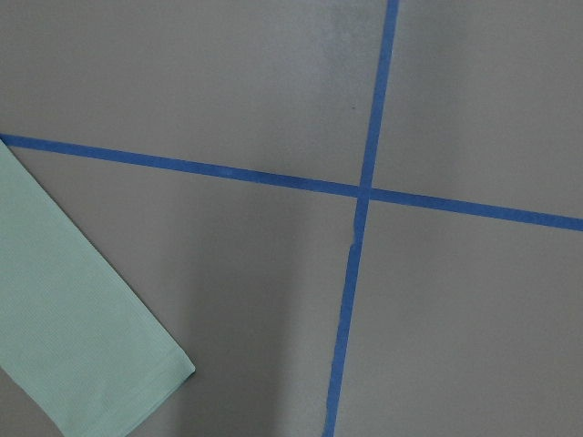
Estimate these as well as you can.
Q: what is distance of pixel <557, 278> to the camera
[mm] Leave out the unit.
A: 343
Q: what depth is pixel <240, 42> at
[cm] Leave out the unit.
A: 37.3
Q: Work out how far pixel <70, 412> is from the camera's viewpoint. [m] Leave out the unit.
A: 0.361
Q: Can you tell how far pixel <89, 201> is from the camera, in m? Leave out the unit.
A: 0.373
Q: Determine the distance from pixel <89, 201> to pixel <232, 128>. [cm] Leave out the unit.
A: 14.2
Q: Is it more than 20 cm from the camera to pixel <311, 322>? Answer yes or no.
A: yes
